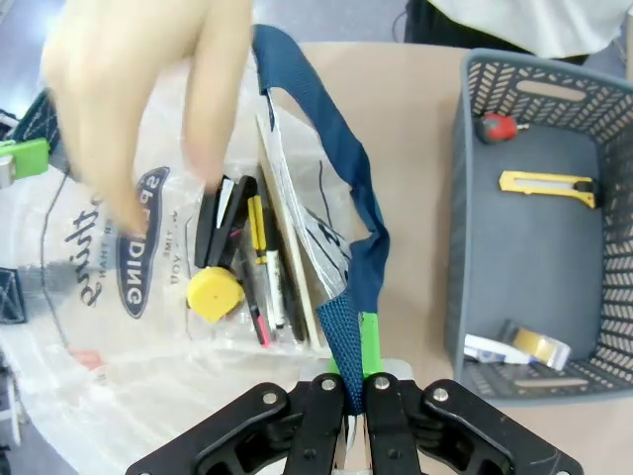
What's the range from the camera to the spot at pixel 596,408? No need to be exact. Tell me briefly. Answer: About 322 mm.
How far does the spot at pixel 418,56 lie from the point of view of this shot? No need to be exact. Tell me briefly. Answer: It's roughly 415 mm from the lens.
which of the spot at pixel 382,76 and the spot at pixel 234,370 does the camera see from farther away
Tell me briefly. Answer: That would be the spot at pixel 382,76.
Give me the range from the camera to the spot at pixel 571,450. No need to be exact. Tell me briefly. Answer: The depth is 321 mm.
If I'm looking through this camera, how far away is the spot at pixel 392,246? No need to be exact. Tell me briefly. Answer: The depth is 393 mm.
